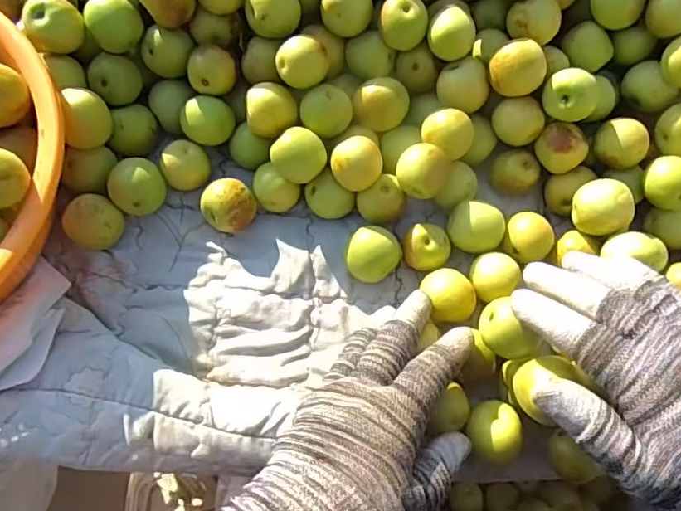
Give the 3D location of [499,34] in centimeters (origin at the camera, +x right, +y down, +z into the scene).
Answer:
(11.5, -15.9, 39.9)

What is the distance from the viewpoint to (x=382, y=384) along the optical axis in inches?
12.25

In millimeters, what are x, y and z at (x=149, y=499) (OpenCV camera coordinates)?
(-218, 281, 660)

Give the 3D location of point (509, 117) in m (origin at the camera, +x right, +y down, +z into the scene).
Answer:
(0.118, -0.096, 0.385)

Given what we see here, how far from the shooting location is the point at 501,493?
0.566 meters

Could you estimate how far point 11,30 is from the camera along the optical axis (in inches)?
14.86

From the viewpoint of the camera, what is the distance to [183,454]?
0.350 meters

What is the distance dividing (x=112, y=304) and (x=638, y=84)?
406mm

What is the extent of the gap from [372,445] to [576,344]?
11.7 cm

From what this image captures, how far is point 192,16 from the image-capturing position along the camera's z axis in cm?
38.9

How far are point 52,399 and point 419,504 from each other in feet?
0.739

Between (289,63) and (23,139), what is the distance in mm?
180

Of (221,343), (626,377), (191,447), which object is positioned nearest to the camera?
(626,377)

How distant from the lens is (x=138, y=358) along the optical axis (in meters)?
0.365

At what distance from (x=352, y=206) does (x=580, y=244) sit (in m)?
0.161

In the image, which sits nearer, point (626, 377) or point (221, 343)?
point (626, 377)

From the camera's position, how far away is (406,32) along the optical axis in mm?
377

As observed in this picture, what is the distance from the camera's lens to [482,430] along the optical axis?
33.7 cm

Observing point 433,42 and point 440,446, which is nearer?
point 440,446

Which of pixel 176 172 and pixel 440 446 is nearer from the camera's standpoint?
pixel 440 446

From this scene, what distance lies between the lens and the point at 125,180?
389 mm

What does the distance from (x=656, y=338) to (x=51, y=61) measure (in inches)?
16.03

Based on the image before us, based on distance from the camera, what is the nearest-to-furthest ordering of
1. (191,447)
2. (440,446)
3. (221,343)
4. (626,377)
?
(626,377) → (440,446) → (191,447) → (221,343)
